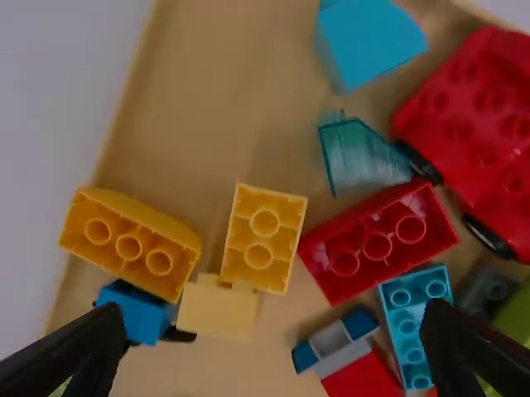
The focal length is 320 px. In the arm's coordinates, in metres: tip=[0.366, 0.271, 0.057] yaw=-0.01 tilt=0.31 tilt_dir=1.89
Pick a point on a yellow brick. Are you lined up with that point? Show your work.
Yellow brick: at (263, 240)
Spot straight below the gripper: (286, 251)
Error right in the picture ~ -0.010 m
Error up in the picture ~ 0.006 m
Picture right, in the arm's axes = (cos(yaw), sin(yaw)) = (cos(-0.01), sin(-0.01)) = (1.000, -0.010)
Picture up, in the arm's axes = (-sin(yaw), cos(yaw)) = (0.010, 1.000)
Move = error right * picture right + error up * picture up = -0.010 * (1.000, -0.010) + 0.006 * (0.010, 1.000) = (-0.010, 0.006) m
New position = tip + move = (0.366, 0.271) + (-0.010, 0.006) = (0.356, 0.277) m
Distance to move = sqrt((-0.010)**2 + 0.006**2) = 0.012 m
Lined up (within 0.02 m)? 0.012 < 0.02, so yes
